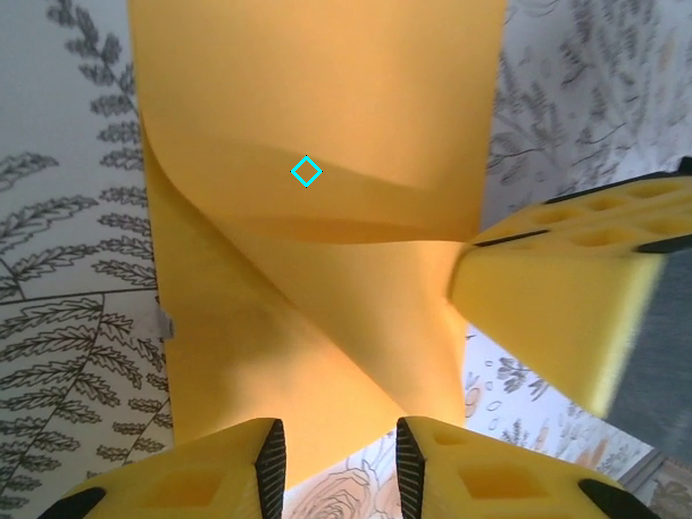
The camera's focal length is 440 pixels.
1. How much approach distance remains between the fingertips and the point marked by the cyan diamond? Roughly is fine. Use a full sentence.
The gripper's remaining advance to be level with the point marked by the cyan diamond is 3 centimetres.
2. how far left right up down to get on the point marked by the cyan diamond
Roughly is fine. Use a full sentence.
The in-plane displacement between the gripper axis and the point marked by the cyan diamond amounts to 1 centimetre left and 5 centimetres up.
